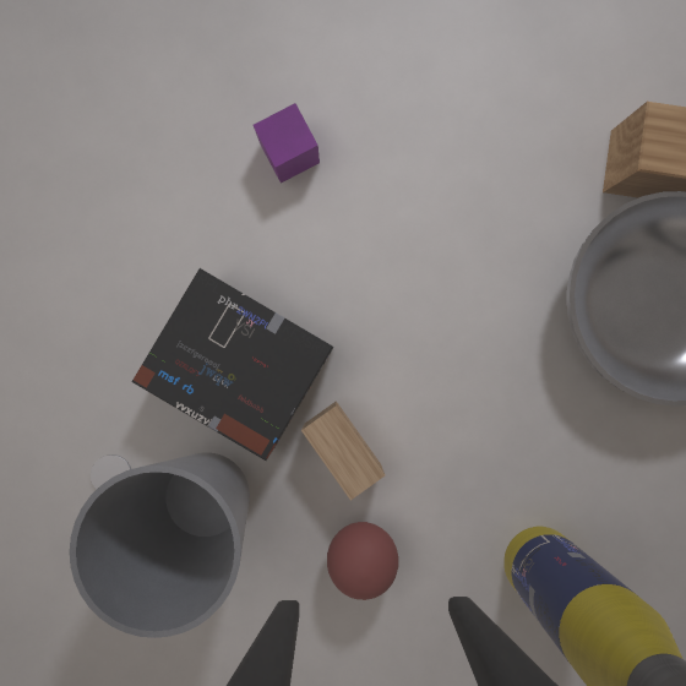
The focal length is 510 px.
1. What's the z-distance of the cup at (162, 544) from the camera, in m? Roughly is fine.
0.30 m
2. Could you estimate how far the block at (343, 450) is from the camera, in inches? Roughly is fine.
12 in
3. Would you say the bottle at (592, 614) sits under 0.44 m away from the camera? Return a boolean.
True
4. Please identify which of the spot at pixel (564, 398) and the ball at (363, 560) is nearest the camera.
The ball at (363, 560)
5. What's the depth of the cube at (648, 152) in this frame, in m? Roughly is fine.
0.29 m
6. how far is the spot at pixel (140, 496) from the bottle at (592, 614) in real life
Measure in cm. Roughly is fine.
24 cm
